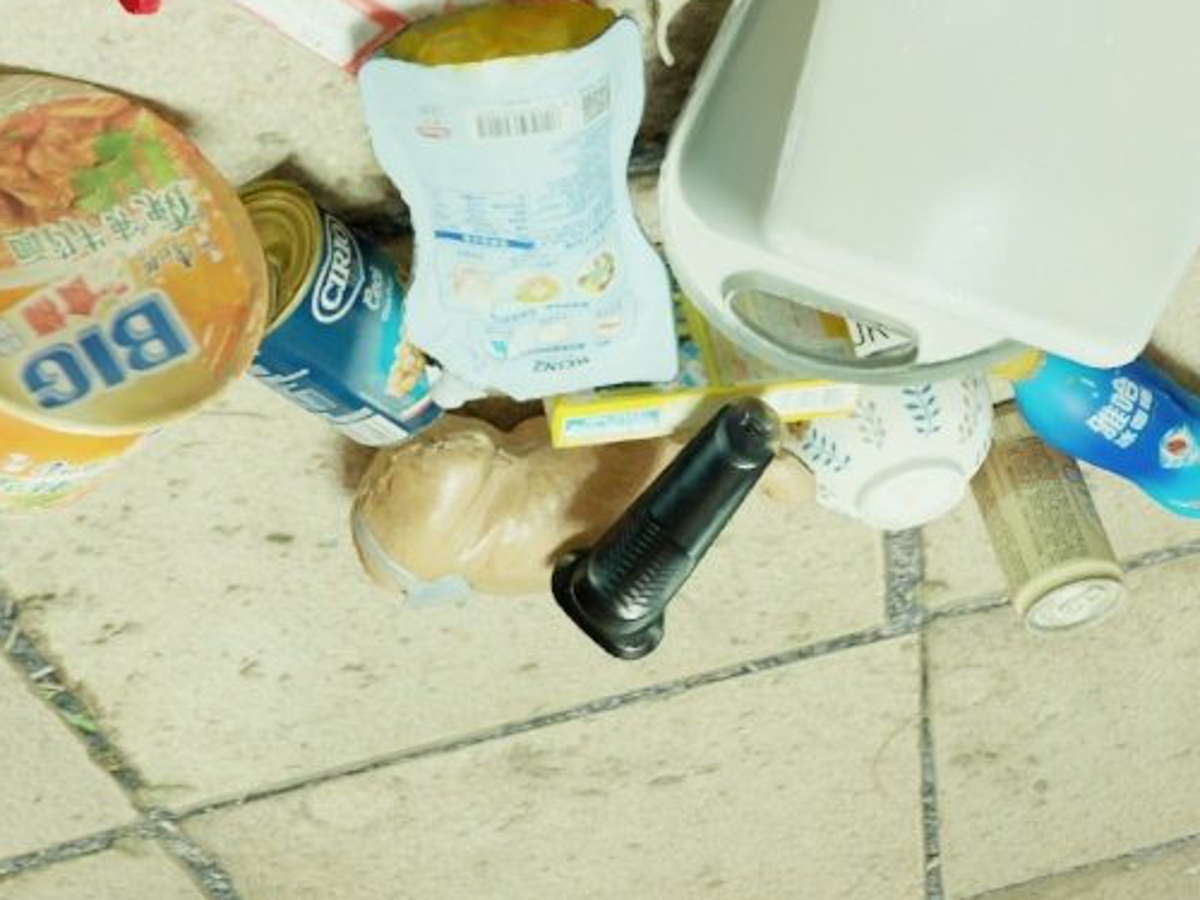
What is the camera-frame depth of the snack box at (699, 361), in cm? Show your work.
Edge pixels: (545, 418), (853, 385)
Real size across the view ≈ 13.8 cm
Apparent size = √((853 − 545)² + (418 − 385)²) = 310 px
Focal length ≈ 2200 px
Depth = focal length × real size / apparent size = 2200 × 13.8 / 310 = 97.9 cm
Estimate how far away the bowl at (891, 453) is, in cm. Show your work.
Edge pixels: (790, 446), (990, 446)
Real size across the view ≈ 10.3 cm
Apparent size = 990 − 790 = 200 px
Depth = focal length × real size / apparent size = 2200 × 10.3 / 200 = 113.3 cm
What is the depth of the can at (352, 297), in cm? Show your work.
Edge pixels: (283, 179), (365, 445)
Real size across the view ≈ 11.7 cm
Apparent size = √((365 − 283)² + (445 − 179)²) = 278 px
Depth = focal length × real size / apparent size = 2200 × 11.7 / 278 = 92.6 cm
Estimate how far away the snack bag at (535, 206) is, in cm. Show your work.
Edge pixels: (490, 4), (548, 397)
Real size across the view ≈ 15.6 cm
Apparent size = √((548 − 490)² + (397 − 4)²) = 397 px
Depth = focal length × real size / apparent size = 2200 × 15.6 / 397 = 86.4 cm
